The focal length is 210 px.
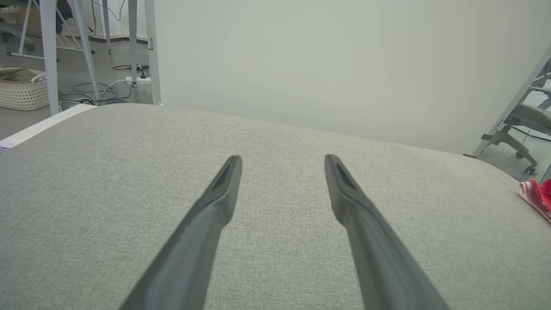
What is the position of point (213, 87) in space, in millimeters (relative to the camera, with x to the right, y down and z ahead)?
(-212, -203, 710)

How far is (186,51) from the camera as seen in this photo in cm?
65.6

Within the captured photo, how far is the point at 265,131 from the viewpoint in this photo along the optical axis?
17.46 inches

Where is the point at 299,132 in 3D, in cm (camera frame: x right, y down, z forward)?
(5.3, -3.3, 47.4)

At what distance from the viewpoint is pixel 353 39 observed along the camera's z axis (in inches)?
24.11

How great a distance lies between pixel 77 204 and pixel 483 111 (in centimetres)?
105.6

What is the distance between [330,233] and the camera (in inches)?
9.75

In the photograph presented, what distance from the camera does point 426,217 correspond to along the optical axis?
0.300 m

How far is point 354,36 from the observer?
60.7 centimetres

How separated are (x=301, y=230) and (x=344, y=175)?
0.177m

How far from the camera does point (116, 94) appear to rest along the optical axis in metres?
1.342

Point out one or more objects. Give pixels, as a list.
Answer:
- white basket (22,92)
- garment (538,196)

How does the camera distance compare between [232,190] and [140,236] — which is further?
[140,236]

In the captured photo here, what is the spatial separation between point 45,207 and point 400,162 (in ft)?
1.824

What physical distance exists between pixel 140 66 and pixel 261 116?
1479 mm

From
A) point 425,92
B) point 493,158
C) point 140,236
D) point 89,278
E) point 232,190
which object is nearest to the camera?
point 232,190

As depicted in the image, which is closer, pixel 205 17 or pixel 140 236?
pixel 140 236

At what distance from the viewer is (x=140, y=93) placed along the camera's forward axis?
144.1 centimetres
